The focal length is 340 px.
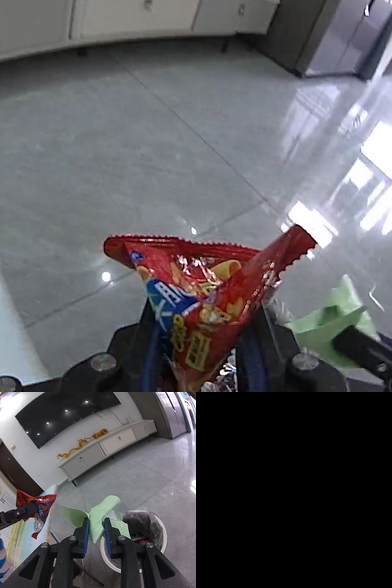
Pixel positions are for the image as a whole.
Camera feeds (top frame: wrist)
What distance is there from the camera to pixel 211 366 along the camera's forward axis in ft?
0.31

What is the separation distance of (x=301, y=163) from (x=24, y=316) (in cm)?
104.5

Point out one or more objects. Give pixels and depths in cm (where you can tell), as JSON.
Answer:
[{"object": "red snack wrapper", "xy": [203, 297]}, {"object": "white TV cabinet", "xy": [79, 8], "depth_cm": 104.4}, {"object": "green paper", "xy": [328, 316], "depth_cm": 19.3}]

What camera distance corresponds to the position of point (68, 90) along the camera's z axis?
3.721 feet

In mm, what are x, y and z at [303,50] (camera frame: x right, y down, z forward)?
(603, -837, 1709)

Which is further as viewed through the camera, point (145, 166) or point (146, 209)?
point (145, 166)

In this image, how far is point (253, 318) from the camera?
9.6 cm

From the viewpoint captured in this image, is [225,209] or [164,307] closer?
[164,307]

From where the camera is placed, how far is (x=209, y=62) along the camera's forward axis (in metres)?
1.61

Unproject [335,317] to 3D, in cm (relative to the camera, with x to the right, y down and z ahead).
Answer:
(8.9, 7.6, 18.9)

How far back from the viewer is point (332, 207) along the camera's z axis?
1.09 metres

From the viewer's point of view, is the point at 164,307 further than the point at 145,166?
No

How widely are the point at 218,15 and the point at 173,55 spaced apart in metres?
0.30

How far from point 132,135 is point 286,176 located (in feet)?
1.76

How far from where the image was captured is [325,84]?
1.93 metres

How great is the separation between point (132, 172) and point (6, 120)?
1.545 feet

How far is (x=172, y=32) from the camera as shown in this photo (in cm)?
141.7

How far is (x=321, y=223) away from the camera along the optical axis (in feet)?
3.33
